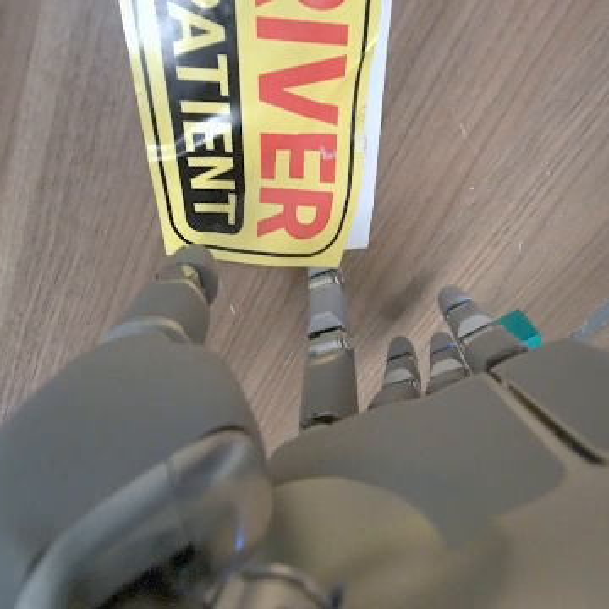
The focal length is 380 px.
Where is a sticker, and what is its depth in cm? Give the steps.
Pixel: (257, 83)
Endpoints: (144, 132), (378, 132)
Size in the image = 378 - 144 = 234 px
Actual size ≈ 10.8 cm
Depth = focal length × actual size / size in the image = 380 × 10.8 / 234 = 17.5 cm
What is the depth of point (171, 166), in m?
0.18
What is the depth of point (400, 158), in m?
0.19
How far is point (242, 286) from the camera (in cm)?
22.1
